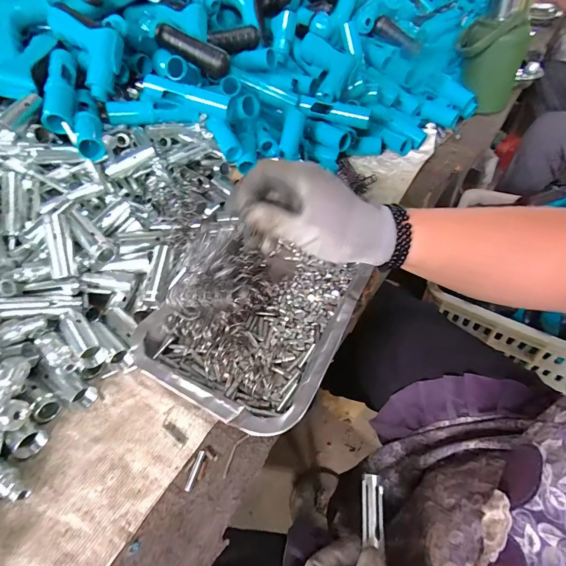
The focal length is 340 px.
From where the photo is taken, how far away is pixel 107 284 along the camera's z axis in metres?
0.38

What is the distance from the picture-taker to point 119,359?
336 mm

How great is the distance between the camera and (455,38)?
0.65 m

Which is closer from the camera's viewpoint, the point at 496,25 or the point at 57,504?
the point at 57,504

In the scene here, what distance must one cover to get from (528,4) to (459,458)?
3.981 feet

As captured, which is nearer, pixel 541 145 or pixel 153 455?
pixel 153 455

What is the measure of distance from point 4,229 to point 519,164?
4.412 feet

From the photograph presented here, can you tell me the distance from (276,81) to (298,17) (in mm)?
127

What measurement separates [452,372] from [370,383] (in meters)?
0.14

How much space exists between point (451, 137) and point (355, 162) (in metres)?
0.19

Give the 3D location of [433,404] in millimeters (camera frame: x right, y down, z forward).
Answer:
(186, 150, 421)

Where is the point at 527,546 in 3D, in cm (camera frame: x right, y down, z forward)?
(13.2, 14.2, 18.4)

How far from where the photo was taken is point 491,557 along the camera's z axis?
19.9 centimetres

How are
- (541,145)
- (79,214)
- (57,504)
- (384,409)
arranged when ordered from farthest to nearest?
(541,145), (384,409), (79,214), (57,504)

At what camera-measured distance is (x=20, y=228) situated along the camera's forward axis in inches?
15.71

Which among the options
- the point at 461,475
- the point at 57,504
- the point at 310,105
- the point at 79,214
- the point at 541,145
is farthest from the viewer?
the point at 541,145

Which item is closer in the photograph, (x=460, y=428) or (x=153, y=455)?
(x=153, y=455)

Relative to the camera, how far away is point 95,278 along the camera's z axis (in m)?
0.38

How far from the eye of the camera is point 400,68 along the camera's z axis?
63.2 cm

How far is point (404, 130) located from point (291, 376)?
47.8 centimetres

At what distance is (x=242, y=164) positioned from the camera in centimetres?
49.6

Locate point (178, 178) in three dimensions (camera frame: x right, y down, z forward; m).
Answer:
(-0.142, -0.142, 0.462)

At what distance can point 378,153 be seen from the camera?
0.59 m
